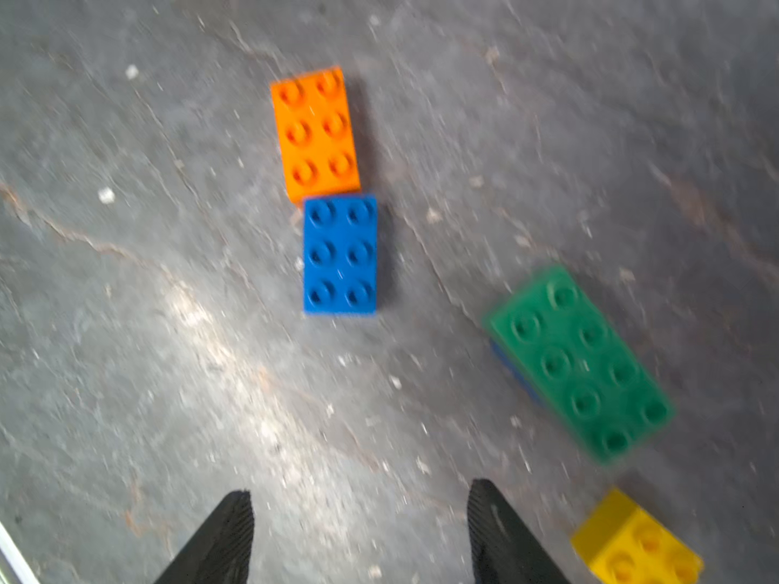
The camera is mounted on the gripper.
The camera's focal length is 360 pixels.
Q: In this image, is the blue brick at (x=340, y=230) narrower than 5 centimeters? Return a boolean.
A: True
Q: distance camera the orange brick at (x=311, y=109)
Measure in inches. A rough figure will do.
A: 6
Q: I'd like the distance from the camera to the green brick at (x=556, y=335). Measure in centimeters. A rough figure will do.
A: 13
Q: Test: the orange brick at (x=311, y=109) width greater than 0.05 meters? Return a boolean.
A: False
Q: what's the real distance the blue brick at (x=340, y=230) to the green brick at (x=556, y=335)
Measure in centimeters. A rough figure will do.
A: 9
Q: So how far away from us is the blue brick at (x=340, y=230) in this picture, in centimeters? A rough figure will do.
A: 16
